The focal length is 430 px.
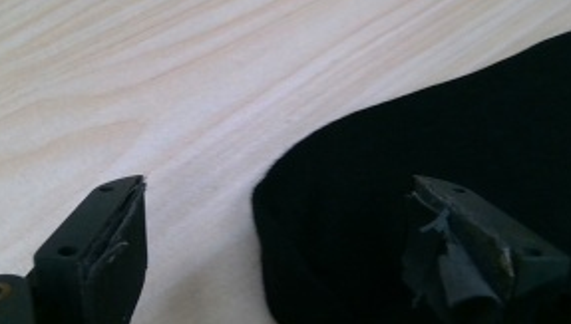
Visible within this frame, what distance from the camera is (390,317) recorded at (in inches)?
4.07

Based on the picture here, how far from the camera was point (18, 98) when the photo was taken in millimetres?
140

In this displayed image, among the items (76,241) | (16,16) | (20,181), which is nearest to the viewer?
(76,241)

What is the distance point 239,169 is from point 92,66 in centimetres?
6.6

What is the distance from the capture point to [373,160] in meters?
0.138

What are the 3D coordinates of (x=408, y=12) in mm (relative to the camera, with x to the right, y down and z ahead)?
(45, -54, 166)

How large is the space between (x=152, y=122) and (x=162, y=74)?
19mm

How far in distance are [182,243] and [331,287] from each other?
44mm

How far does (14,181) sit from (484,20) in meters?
0.171

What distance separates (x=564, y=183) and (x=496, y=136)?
2.4cm

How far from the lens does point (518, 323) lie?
0.229 ft

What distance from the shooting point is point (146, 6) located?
0.160 metres

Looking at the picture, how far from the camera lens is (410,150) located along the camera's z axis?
0.463 ft

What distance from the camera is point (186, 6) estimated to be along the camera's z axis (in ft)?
0.529

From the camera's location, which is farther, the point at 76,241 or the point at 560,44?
the point at 560,44

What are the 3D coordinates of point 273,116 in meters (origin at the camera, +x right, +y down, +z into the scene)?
(-0.004, -0.015, 0.143)

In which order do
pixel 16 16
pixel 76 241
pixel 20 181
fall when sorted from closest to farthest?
pixel 76 241 < pixel 20 181 < pixel 16 16

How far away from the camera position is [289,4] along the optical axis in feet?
0.540

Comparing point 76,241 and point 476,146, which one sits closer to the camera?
point 76,241

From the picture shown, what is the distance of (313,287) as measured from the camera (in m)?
0.119

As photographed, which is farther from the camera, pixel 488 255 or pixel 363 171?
pixel 363 171

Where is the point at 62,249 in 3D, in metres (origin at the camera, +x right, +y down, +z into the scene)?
(-0.036, 0.014, 0.065)

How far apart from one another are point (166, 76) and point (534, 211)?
0.405ft
